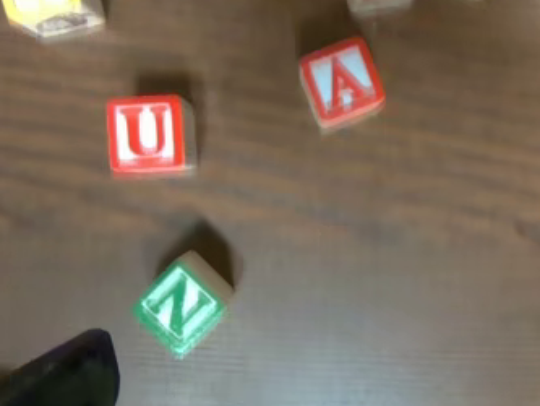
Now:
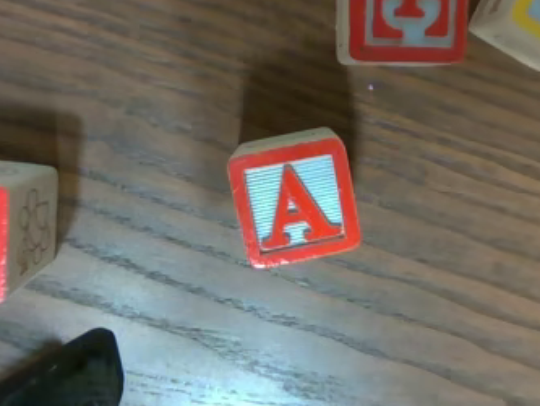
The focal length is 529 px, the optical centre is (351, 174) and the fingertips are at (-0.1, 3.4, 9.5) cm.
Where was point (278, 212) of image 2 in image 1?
[333, 85]
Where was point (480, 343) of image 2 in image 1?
[486, 183]
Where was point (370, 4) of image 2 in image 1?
out of view
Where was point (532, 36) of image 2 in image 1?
out of view
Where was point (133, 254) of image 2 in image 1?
[244, 154]
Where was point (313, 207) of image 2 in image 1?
[353, 79]
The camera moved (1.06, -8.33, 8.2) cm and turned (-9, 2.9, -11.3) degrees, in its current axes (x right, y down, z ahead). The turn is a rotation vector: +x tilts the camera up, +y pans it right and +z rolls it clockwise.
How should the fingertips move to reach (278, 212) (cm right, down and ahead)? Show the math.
Same point in image 1: (333, 85)
Lens distortion: small
Corrected for the turn = (333, 85) rotated by (9, -2.9, 11.3) degrees = (332, -8)
Disparity in y = -8 - 212 = -220 px
Pixels from centre = -8 - 174 = -182 px
Depth = (focal length · move down - pixels from centre · move ahead) / disparity = (529 · (-8.33) - (-182) · 8.2) / (-220) = (-4406.57 - (-1492.4)) / (-220) = -2914.17 / (-220) = 13.2 cm
Right of the camera = (x - centre x) · depth / focal length = (278 - 351) · 13.2 / 529 = -1.8 cm
Down from the camera = (y - centre y) · depth / focal length = (212 - 174) · 13.2 / 529 = 0.9 cm
Offset = (right, down, depth) - fingertips = (-1.8, 0.9, 13.2) - (-0.1, 3.4, 9.5) = (-1.7, -2.5, 3.7) cm
Would the fingertips close on that exact spot? no
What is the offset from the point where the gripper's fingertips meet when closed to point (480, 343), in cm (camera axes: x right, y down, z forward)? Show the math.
Same point in image 1: (486, 183)
Lens distortion: small
Corrected for the turn = (486, 183) rotated by (9, -2.9, 11.3) degrees = (462, 124)
Disparity in y = 124 - 343 = -219 px
Pixels from centre = 124 - 174 = -50 px
Depth = (focal length · move down - pixels from centre · move ahead) / disparity = (529 · (-8.33) - (-50) · 8.2) / (-219) = (-4406.57 - (-410)) / (-219) = -3996.57 / (-219) = 18.2 cm
Right of the camera = (x - centre x) · depth / focal length = (480 - 351) · 18.2 / 529 = 4.4 cm
Down from the camera = (y - centre y) · depth / focal length = (343 - 174) · 18.2 / 529 = 5.8 cm
Offset = (right, down, depth) - fingertips = (4.4, 5.8, 18.2) - (-0.1, 3.4, 9.5) = (4.5, 2.4, 8.7) cm
Would the fingertips close on that exact spot? no
